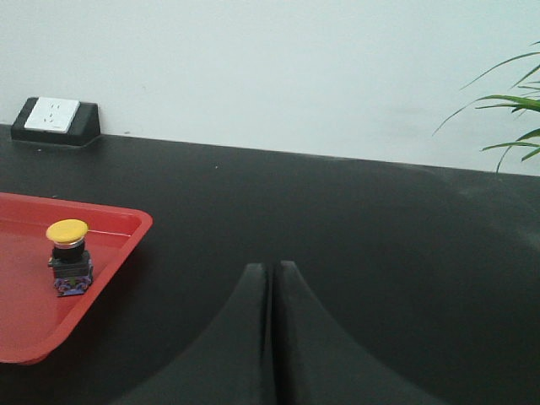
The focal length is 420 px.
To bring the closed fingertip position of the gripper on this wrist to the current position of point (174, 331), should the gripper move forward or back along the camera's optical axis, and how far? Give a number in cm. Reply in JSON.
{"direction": "forward", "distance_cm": 30.0}

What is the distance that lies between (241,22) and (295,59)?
128 millimetres

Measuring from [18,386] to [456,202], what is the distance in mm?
698

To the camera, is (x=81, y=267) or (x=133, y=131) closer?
(x=81, y=267)

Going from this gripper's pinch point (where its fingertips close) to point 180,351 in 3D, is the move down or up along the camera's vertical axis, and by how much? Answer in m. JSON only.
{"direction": "down", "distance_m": 0.125}

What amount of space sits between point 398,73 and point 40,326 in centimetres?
75.2

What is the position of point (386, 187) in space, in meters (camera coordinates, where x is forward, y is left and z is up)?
(0.797, -0.224, 0.002)

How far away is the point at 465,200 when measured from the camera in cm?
77.1

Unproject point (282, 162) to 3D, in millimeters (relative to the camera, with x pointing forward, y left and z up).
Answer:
(868, -27, 55)

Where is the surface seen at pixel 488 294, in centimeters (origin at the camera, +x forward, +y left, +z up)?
(52.2, -27.2, -13.1)

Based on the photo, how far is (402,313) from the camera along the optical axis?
1.563ft

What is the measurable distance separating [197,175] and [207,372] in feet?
2.359

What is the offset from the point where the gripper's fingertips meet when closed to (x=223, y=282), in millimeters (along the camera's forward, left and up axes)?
(378, 55, -82)

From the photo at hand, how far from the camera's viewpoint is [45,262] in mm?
502

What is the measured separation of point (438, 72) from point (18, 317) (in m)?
0.814

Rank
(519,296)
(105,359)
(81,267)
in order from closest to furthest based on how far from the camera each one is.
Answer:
1. (105,359)
2. (81,267)
3. (519,296)

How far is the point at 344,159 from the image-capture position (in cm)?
91.4

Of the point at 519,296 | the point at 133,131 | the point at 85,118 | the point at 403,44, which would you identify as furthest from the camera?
the point at 133,131

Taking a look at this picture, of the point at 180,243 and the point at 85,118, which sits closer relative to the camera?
the point at 180,243

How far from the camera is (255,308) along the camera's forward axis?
3.54 inches

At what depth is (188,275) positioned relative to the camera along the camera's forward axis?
0.504 m

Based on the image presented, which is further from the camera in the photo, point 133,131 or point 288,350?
point 133,131

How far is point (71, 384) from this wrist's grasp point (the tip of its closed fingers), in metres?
0.321

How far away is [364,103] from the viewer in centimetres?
88.1

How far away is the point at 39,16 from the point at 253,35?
432 millimetres

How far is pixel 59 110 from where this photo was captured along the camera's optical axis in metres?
0.878

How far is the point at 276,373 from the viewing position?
0.111 metres
